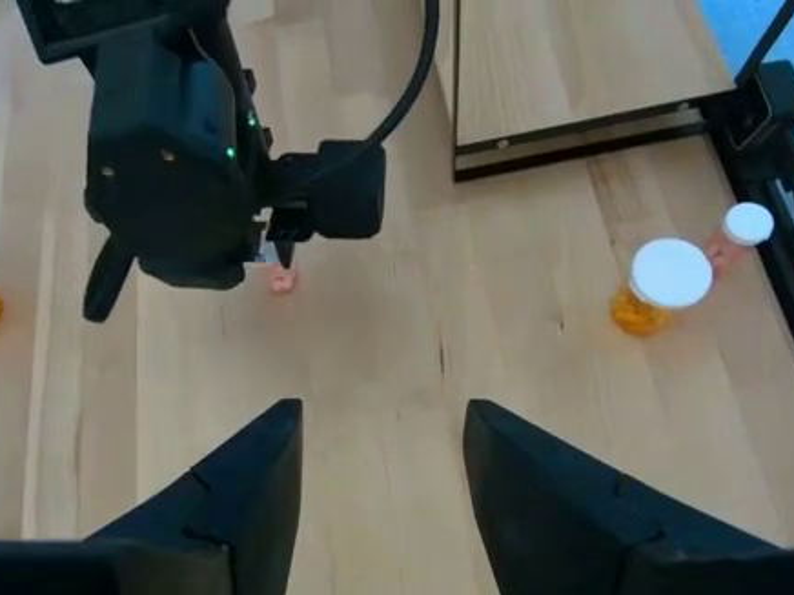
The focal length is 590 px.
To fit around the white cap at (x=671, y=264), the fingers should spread 4.5 cm.
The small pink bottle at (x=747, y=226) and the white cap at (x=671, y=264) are 5.6 cm apart.
